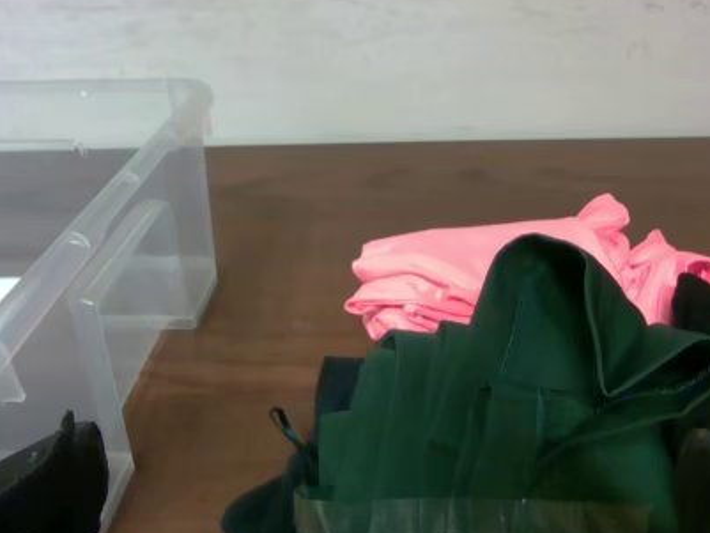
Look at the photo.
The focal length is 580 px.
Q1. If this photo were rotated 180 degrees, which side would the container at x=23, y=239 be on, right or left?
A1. right

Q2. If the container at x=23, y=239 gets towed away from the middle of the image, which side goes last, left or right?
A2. right

